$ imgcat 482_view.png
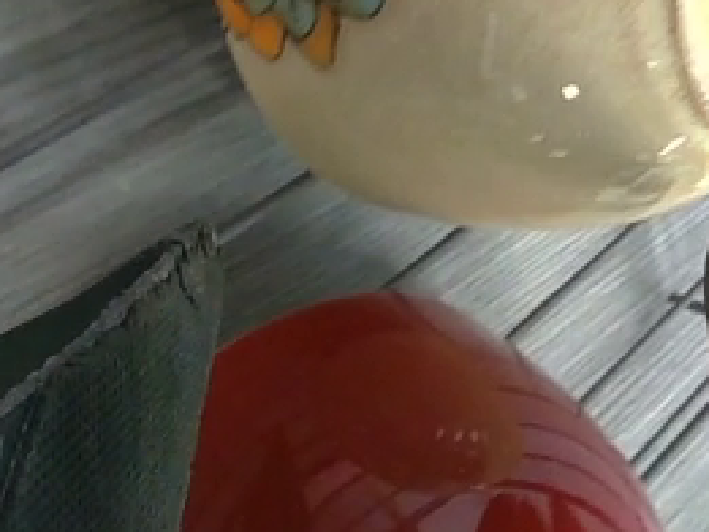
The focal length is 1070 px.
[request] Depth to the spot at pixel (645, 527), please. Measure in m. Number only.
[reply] 0.176
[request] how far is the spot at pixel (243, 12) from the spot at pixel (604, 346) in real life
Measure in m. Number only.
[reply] 0.167
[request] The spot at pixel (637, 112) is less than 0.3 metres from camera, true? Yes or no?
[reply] Yes.
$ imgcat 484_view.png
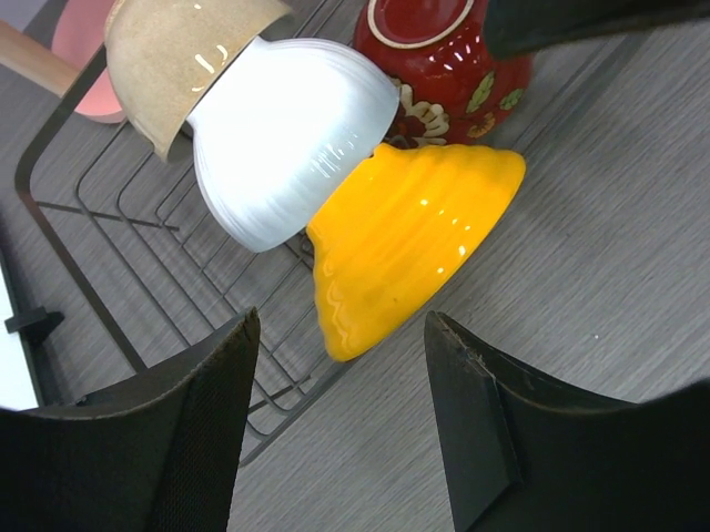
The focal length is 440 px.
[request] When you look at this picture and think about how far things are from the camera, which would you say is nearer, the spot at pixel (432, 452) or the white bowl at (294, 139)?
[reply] white bowl at (294, 139)
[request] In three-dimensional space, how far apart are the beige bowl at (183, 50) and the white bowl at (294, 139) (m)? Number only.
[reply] 0.075
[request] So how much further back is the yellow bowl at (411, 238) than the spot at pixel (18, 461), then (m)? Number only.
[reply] 0.123
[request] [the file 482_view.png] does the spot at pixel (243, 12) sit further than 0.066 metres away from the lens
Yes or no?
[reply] Yes.
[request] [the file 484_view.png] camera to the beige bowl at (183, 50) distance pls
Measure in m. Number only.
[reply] 0.201
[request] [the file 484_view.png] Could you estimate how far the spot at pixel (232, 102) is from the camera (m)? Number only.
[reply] 0.195
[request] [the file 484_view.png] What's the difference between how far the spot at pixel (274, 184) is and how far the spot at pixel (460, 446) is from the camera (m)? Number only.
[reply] 0.075
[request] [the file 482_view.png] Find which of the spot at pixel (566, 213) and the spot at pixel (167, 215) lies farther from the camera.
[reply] spot at pixel (167, 215)
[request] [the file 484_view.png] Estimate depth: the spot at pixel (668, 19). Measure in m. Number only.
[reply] 0.089
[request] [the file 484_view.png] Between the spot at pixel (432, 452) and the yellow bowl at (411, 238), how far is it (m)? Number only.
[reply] 0.165
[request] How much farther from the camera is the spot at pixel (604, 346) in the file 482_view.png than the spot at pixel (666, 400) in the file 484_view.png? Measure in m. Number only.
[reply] 0.245
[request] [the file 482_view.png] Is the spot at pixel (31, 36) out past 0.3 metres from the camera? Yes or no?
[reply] No.
